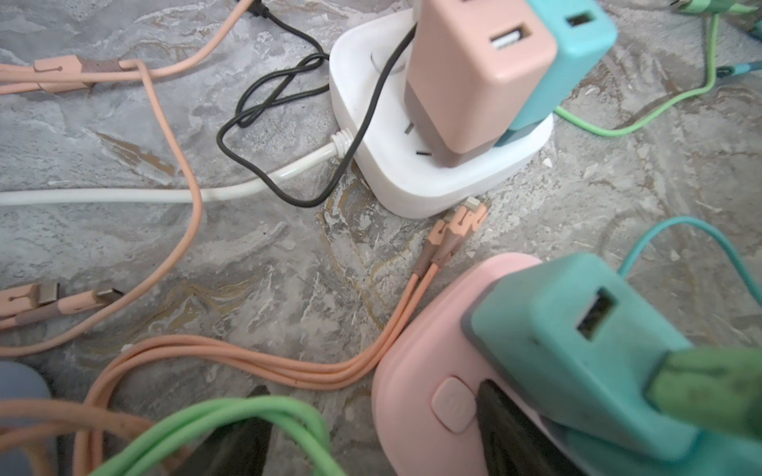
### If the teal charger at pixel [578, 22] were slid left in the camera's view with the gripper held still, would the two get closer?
yes

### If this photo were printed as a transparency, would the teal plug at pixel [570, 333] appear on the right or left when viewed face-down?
left

